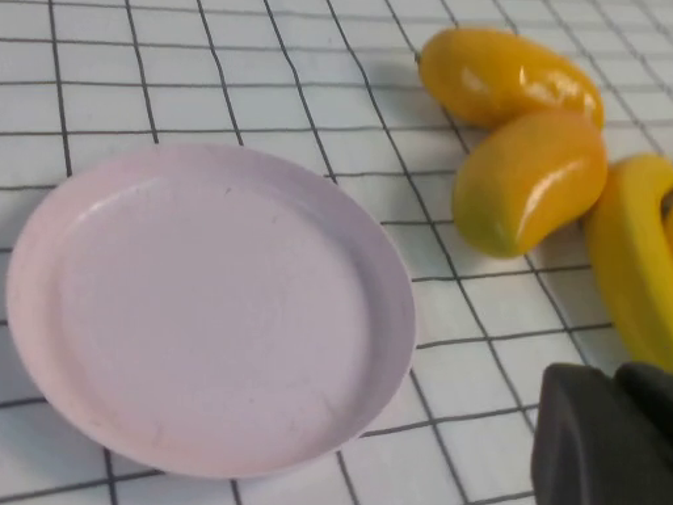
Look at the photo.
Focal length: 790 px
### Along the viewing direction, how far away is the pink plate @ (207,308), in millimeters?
about 378 millimeters

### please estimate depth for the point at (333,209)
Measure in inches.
about 16.8 inches

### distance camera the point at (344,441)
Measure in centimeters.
about 33.1 centimeters

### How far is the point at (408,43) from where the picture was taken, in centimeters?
about 56.8 centimeters

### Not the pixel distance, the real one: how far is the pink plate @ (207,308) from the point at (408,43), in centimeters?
about 28.2 centimeters

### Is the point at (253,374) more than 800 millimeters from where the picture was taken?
no

